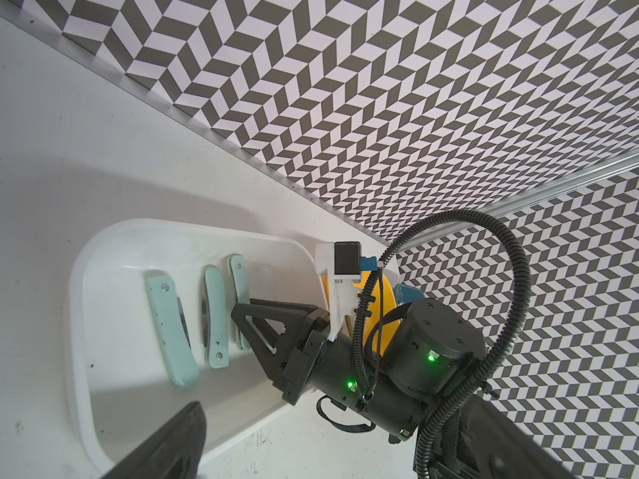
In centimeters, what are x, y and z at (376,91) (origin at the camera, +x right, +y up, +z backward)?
(8.0, 19.2, -38.4)

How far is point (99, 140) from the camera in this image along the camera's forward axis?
0.866ft

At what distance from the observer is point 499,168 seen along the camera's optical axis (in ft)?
1.98

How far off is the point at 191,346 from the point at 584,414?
854 mm

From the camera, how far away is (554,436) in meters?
0.61

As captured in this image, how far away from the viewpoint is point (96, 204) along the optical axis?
0.793 ft

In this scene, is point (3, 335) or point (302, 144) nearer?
point (3, 335)

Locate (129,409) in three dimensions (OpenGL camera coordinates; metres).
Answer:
(-0.153, -0.129, -0.211)

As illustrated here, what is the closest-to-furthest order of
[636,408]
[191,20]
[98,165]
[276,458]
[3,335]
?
[3,335] → [98,165] → [191,20] → [276,458] → [636,408]

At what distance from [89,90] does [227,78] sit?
138 millimetres

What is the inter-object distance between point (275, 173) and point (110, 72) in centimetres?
25.1

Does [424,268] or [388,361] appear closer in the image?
[388,361]

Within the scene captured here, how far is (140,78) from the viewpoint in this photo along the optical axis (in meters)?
0.32

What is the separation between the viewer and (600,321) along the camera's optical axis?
0.61m

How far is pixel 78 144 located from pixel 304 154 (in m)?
0.30

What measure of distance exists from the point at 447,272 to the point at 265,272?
0.66 meters

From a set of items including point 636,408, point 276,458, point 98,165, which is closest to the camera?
point 98,165

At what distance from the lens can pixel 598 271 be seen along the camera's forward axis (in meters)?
0.62

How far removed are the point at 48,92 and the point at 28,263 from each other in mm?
148

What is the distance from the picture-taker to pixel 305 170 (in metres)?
0.51

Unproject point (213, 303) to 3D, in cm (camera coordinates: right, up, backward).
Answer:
(-11.7, -6.8, -29.6)

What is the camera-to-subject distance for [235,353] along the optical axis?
302 mm

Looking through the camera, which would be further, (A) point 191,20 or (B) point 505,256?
(B) point 505,256
